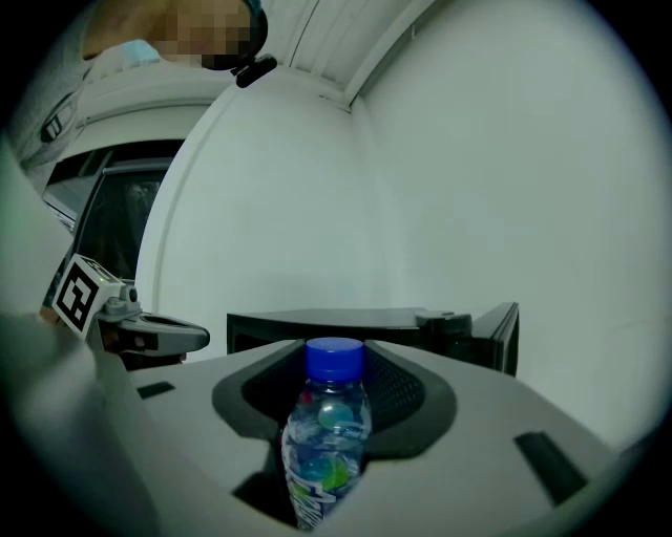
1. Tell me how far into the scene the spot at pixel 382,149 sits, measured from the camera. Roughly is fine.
799 millimeters
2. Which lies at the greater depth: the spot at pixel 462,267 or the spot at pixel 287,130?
The spot at pixel 287,130
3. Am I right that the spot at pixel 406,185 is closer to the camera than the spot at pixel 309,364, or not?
No
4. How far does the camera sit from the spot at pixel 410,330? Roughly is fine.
134 millimeters
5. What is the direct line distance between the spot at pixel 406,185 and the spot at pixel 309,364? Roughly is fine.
806 millimeters
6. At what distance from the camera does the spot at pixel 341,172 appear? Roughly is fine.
855 millimeters
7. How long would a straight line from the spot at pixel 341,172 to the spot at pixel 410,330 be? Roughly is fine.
947 millimeters
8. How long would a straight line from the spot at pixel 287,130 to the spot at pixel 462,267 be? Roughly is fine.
1134 millimeters
